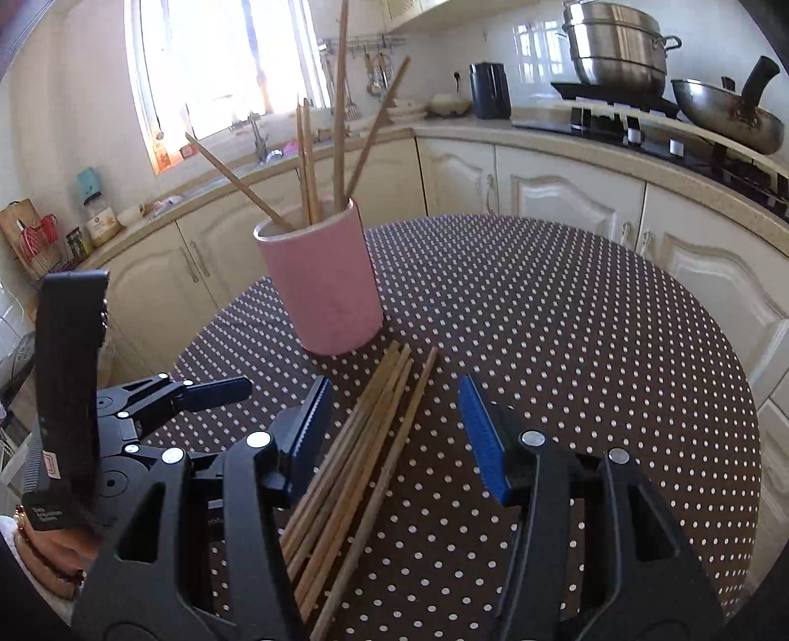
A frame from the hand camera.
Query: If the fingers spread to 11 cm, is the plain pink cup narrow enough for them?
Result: Yes.
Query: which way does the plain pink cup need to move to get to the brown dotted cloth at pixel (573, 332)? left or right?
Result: Right.
